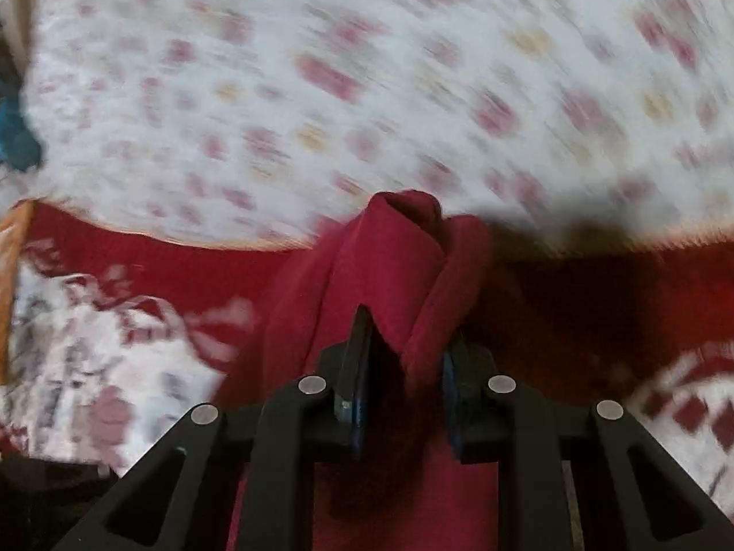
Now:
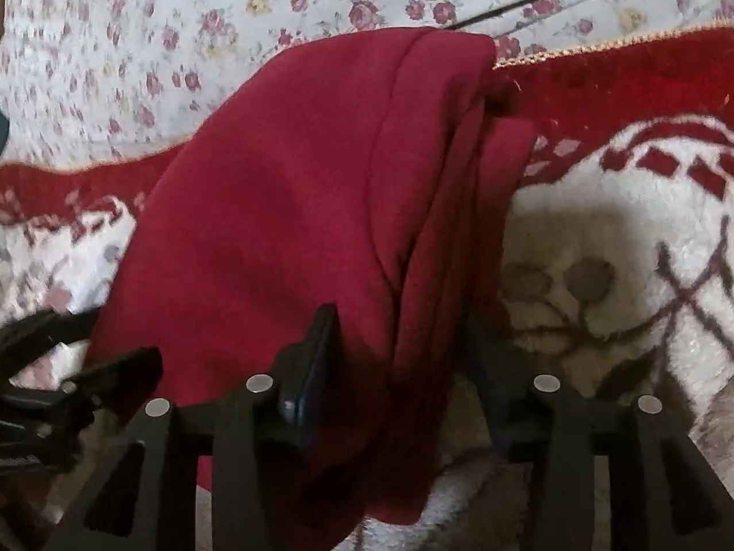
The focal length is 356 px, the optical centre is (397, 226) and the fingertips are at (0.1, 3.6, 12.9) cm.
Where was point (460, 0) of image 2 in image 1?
[550, 181]
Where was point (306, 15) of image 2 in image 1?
[371, 164]
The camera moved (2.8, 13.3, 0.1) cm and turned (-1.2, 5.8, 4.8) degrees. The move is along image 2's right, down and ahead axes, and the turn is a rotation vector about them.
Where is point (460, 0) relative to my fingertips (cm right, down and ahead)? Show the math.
In image 1: (550, 181)
Lens distortion: too large to triangulate
Depth ≈ 23.6 cm
Right of the camera ≈ 4.9 cm
Down from the camera ≈ -17.8 cm
From the fingertips = (right, down, depth) − fingertips = (4.9, -17.8, 23.6) − (0.1, 3.6, 12.9) = (4.8, -21.4, 10.7) cm
If I closed now, would that point be between the fingertips? no
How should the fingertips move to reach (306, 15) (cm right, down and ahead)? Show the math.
In image 1: (371, 164)
Lens distortion: too large to triangulate
Depth ≈ 26.1 cm
Right of the camera ≈ -7.9 cm
Down from the camera ≈ -18.2 cm
From the fingertips = (right, down, depth) − fingertips = (-7.9, -18.2, 26.1) − (0.1, 3.6, 12.9) = (-8.0, -21.8, 13.2) cm
If I closed now, would that point be between the fingertips? no
